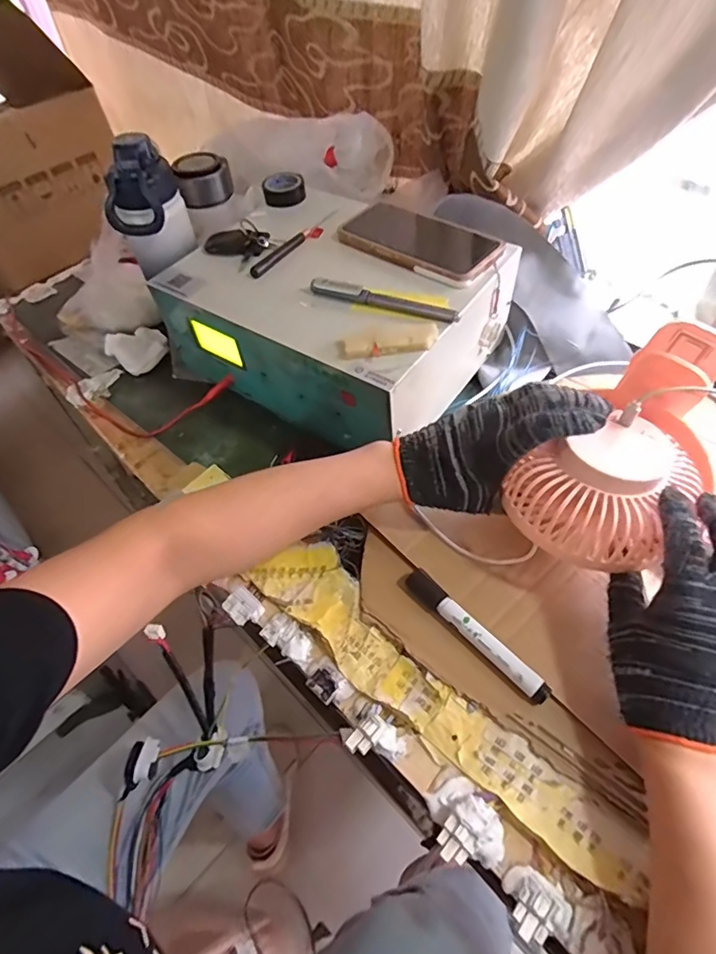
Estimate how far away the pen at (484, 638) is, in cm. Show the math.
Opposite edges: (408, 575), (546, 699)
Actual span across the view ≈ 14.6 cm
Span in the image = √((546 − 408)² + (699 − 575)²) = 186 px
Focal length ≈ 510 px
Depth = focal length × actual span ÷ span in the image = 510 × 14.6 ÷ 186 = 40.0 cm
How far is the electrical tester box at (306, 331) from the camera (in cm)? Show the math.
Opposite edges: (156, 275), (480, 369)
Actual span across the view ≈ 37.7 cm
Span in the image = √((480 − 156)² + (369 − 275)²) = 337 px
Depth = focal length × actual span ÷ span in the image = 510 × 37.7 ÷ 337 = 57.1 cm
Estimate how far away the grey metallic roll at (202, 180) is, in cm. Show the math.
Opposite edges: (196, 152), (212, 207)
Actual span across the view ≈ 6.9 cm
Span in the image = √((212 − 196)² + (207 − 152)²) = 57 px
Depth = focal length × actual span ÷ span in the image = 510 × 6.9 ÷ 57 = 61.7 cm
